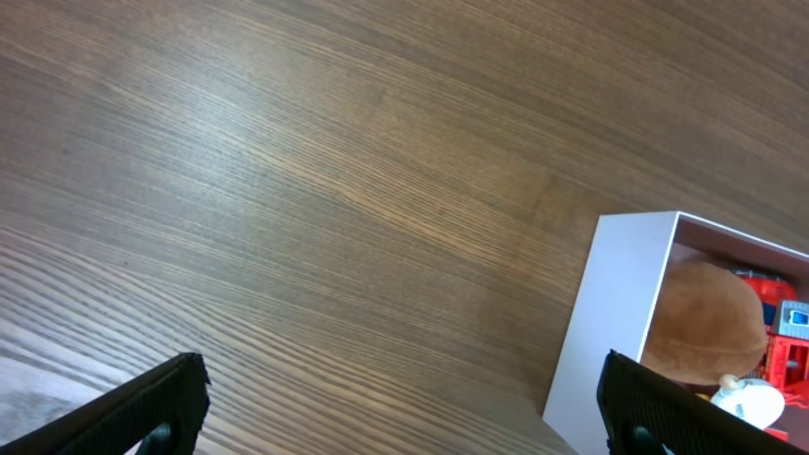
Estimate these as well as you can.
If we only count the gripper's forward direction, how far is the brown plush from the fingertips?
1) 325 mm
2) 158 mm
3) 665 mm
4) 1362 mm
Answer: 2
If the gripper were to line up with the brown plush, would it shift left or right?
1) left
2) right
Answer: 2
